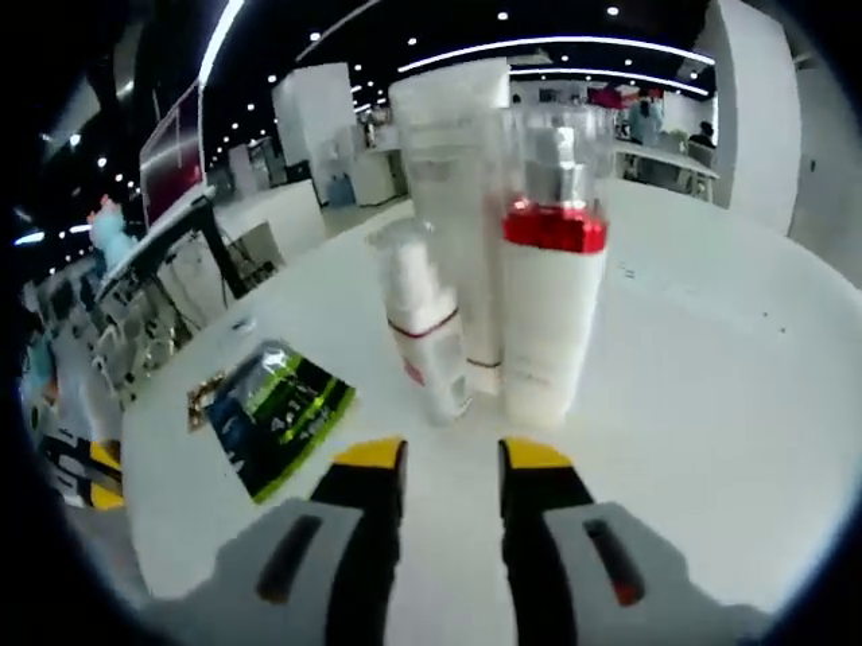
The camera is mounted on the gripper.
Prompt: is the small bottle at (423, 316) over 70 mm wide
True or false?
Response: False.

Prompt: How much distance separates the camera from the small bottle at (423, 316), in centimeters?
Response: 11.8

